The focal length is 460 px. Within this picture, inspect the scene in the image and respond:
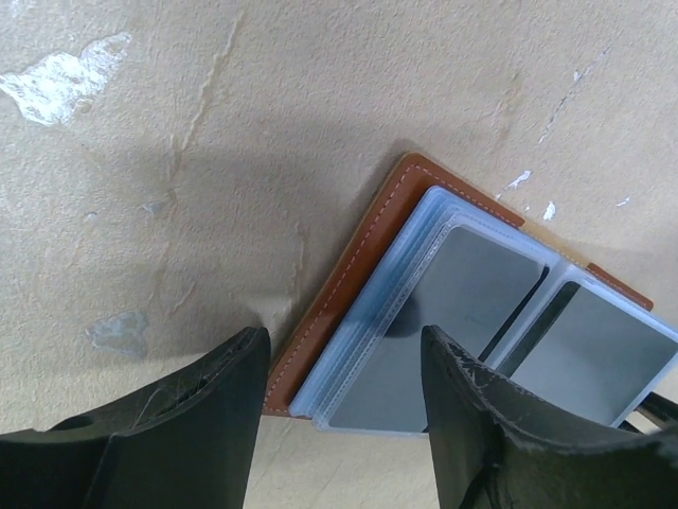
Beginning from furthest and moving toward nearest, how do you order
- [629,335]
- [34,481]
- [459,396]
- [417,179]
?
1. [629,335]
2. [417,179]
3. [459,396]
4. [34,481]

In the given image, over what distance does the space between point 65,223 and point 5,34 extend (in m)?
0.04

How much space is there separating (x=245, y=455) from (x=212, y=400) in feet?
0.11

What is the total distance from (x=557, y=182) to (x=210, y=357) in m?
0.13

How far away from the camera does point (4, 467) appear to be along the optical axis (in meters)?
0.04

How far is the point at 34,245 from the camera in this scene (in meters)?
0.12

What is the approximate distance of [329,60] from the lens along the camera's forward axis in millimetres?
119

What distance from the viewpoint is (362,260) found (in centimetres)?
14.7

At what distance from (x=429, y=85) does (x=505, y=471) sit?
10.5 cm

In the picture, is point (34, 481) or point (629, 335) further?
point (629, 335)

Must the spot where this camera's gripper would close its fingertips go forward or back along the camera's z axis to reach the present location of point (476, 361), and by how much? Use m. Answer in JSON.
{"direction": "back", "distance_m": 0.042}

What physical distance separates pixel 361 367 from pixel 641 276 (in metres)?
0.14

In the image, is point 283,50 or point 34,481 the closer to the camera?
point 34,481

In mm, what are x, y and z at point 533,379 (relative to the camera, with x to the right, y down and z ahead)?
(79, 51, 180)

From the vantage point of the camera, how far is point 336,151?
0.13 meters

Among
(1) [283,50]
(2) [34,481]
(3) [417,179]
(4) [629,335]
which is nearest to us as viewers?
(2) [34,481]

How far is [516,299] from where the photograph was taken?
16.2 cm

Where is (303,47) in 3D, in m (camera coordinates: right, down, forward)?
(-0.009, -0.052, 0.116)

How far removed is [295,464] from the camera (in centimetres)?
18.8

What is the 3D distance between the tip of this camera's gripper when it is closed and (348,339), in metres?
0.007

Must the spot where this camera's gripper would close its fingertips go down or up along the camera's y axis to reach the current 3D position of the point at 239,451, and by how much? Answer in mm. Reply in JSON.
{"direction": "down", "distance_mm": 22}

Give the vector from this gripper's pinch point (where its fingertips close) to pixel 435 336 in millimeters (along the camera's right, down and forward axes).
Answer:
(26, -3, -22)

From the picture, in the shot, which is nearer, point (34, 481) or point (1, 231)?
point (34, 481)

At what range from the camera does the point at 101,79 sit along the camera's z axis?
0.11 m

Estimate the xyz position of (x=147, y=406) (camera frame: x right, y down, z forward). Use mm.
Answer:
(-33, 27, 81)

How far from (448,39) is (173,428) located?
0.382 feet

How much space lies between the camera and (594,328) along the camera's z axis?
172 mm
